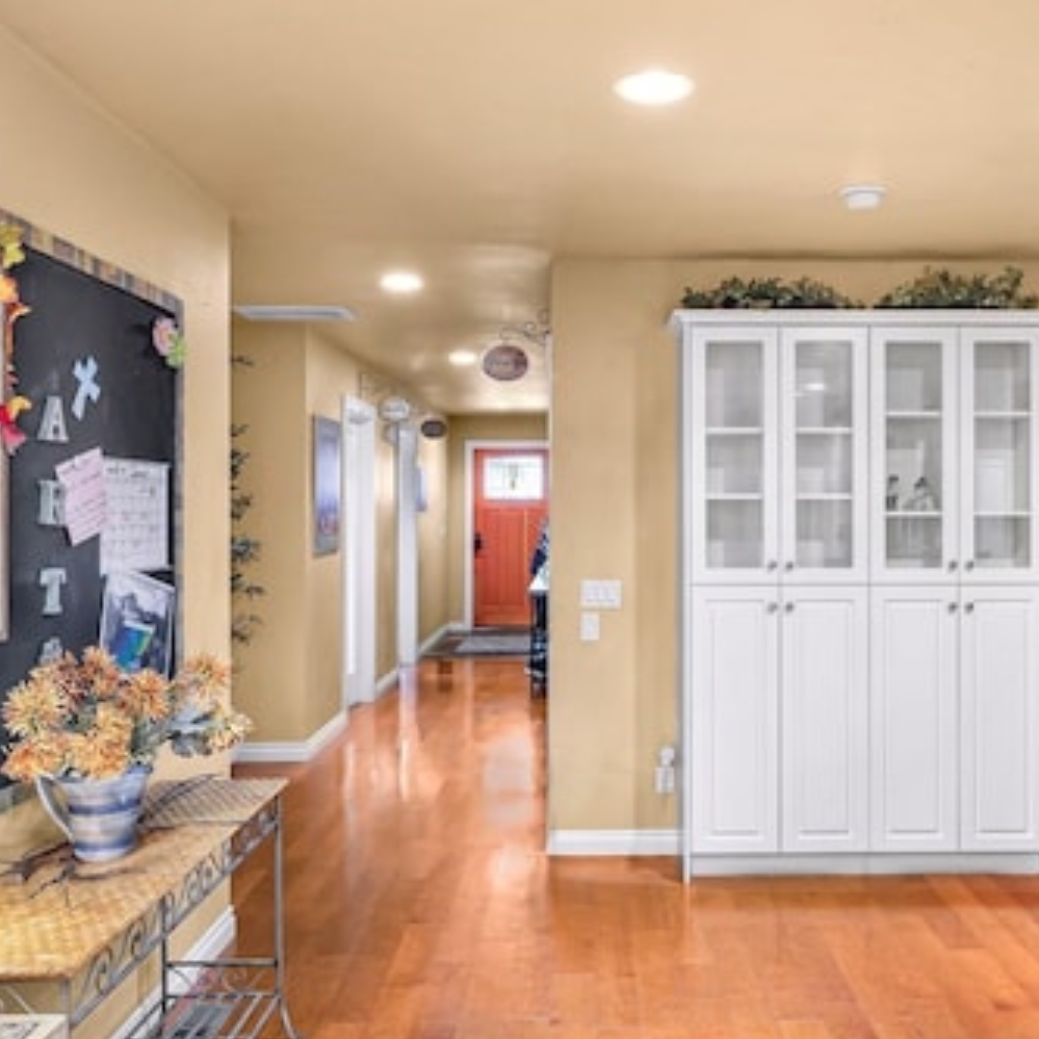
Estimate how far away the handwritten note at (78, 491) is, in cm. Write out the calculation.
Edges: (79, 453), (92, 538)
Physical size ≈ 20.8 cm
Size in pixels = √((92 − 79)² + (538 − 453)²) = 86 px
Focal length ≈ 1090 px
Depth = focal length × physical size / size in pixels = 1090 × 20.8 / 86 = 263.6 cm
